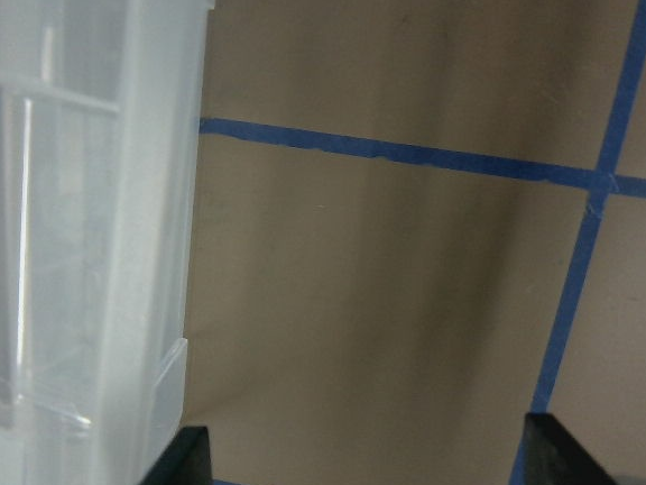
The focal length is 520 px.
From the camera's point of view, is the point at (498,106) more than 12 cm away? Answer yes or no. yes
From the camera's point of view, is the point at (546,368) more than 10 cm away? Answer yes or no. yes
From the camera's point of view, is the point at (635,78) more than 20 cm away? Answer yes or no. yes
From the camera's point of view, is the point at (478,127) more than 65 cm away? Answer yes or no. no
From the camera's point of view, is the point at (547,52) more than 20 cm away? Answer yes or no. yes
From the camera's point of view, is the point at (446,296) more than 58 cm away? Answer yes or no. no
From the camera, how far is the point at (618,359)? 29.2 cm or so.
